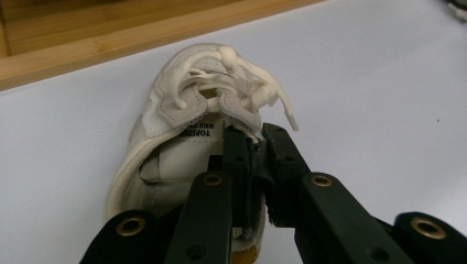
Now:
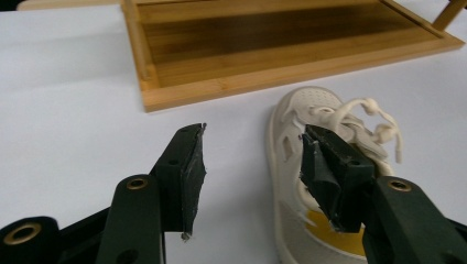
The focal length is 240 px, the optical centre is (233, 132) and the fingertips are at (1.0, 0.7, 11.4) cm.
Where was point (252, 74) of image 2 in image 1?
[143, 27]
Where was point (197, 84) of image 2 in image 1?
[63, 47]
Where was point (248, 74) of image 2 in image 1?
[137, 28]
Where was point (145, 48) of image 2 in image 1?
out of view
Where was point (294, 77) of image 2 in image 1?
[199, 27]
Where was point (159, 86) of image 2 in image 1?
[5, 54]
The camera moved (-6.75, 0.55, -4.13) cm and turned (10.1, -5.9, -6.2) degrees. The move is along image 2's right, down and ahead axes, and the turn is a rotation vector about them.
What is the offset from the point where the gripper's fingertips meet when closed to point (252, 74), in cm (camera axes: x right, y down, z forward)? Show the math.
In image 1: (143, 27)
Lens distortion: small
Without the rotation = (143, 27) rotated by (-10.1, 5.9, 6.2) degrees = (183, 70)
Parallax in x = 183 - 252 = -69 px
Pixels from centre = 183 - 233 = -50 px
Depth = (focal length · move right - pixels from centre · move ahead) / parallax = (240 · (-6.75) - (-50) · (-4.13)) / (-69) = (-1620 - 206.5) / (-69) = -1826.5 / (-69) = 26.5 cm
Right of the camera = (x - centre x) · depth / focal length = (252 - 233) · 26.5 / 240 = 2.1 cm
Down from the camera = (y - centre y) · depth / focal length = (74 - 132) · 26.5 / 240 = -6.4 cm
From the fingertips = (right, down, depth) - fingertips = (2.1, -6.4, 26.5) - (1.0, 0.7, 11.4) = (1.1, -7.1, 15.1) cm
Between the fingers? no
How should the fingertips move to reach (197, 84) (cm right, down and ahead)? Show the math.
In image 1: (63, 47)
Lens distortion: small
Without the rotation = (63, 47) rotated by (-10.1, 5.9, 6.2) degrees = (111, 81)
Parallax in x = 111 - 197 = -86 px
Pixels from centre = 111 - 233 = -122 px
Depth = (focal length · move right - pixels from centre · move ahead) / parallax = (240 · (-6.75) - (-122) · (-4.13)) / (-86) = (-1620 - 503.86) / (-86) = -2123.86 / (-86) = 24.7 cm
Right of the camera = (x - centre x) · depth / focal length = (197 - 233) · 24.7 / 240 = -3.7 cm
Down from the camera = (y - centre y) · depth / focal length = (84 - 132) · 24.7 / 240 = -4.9 cm
From the fingertips = (right, down, depth) - fingertips = (-3.7, -4.9, 24.7) - (1.0, 0.7, 11.4) = (-4.7, -5.6, 13.3) cm
Between the fingers? no
